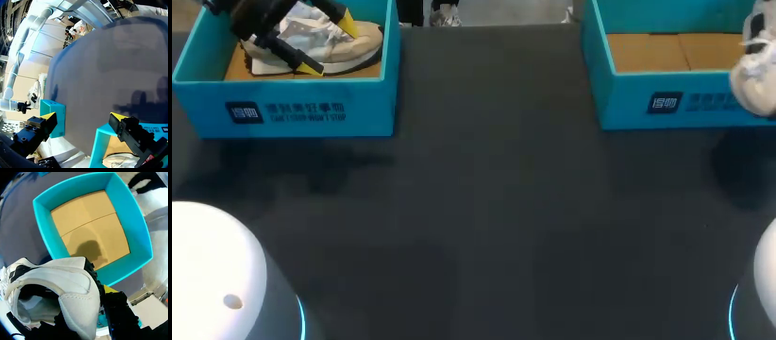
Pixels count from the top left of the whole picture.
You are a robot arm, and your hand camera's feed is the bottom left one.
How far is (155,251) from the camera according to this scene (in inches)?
42.26

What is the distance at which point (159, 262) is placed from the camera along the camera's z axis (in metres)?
1.129

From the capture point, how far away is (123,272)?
216mm

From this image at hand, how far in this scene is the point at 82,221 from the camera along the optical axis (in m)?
0.290

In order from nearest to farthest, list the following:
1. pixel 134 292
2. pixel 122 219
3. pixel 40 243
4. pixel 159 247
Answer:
pixel 122 219, pixel 40 243, pixel 134 292, pixel 159 247

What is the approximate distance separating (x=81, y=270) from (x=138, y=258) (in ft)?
0.831

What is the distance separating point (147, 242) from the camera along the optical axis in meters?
0.179

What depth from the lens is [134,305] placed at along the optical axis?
128.0 cm

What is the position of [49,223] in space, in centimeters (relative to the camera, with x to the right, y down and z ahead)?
(-13.5, -12.0, 23.5)

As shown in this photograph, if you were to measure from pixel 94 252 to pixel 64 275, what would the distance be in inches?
9.97

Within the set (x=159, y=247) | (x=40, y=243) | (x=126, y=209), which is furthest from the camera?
(x=159, y=247)

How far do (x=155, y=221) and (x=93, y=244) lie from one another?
1.042 metres

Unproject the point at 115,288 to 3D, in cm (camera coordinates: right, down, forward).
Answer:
(17.7, 19.0, 37.1)

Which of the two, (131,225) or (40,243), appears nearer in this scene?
(131,225)

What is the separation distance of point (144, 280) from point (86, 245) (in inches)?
70.54

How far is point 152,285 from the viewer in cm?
129.5

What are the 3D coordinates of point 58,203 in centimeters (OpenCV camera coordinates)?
(-12.4, -22.4, 24.5)

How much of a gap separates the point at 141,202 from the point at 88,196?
149.9 cm

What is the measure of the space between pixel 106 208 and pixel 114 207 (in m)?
0.037

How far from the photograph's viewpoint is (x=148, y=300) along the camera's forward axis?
115.7 centimetres

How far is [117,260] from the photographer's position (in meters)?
0.313

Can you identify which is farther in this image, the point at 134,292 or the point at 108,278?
the point at 134,292

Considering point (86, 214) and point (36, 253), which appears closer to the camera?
point (86, 214)
